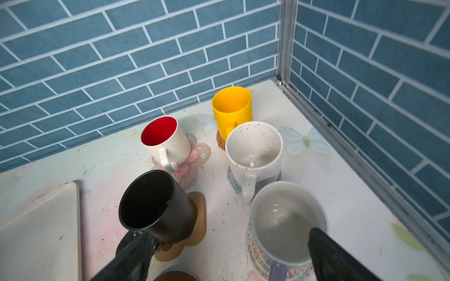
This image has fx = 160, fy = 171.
**Question:** Are my finger tips less than 9cm off from the whitish spiral coaster @ x=253, y=250? Yes or no?
**Answer:** no

**Question:** How much lateral travel brings the tool tip in line with the brown paw-print coaster @ x=199, y=220? Give it in centimeters.
**Answer:** left 5.1cm

**Question:** Tell me the along-axis distance from the gripper's tips to the brown paw-print coaster @ x=199, y=220. Give it in centimeters.
**Answer:** 13.8cm

**Question:** Which way is the pink flower coaster @ x=194, y=155 from the fingertips, left or right, and how far? Give it in centimeters.
**Answer:** left 8.1cm

**Question:** If the gripper moves 70cm in the direction it points, is it still short of the pink flower coaster @ x=194, y=155, or not? Yes or no?
**Answer:** no

